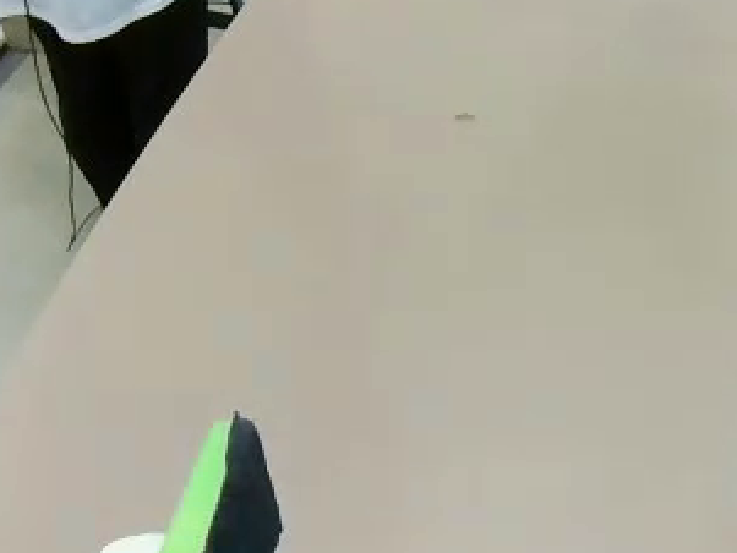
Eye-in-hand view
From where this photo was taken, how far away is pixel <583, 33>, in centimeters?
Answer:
78.0 centimeters
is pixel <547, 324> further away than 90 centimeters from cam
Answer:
No
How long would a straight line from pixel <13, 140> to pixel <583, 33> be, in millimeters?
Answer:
1574 millimeters
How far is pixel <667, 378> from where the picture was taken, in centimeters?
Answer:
57.2 centimeters
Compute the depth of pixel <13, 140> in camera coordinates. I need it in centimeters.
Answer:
196.1 centimeters
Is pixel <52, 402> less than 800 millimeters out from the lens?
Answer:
Yes
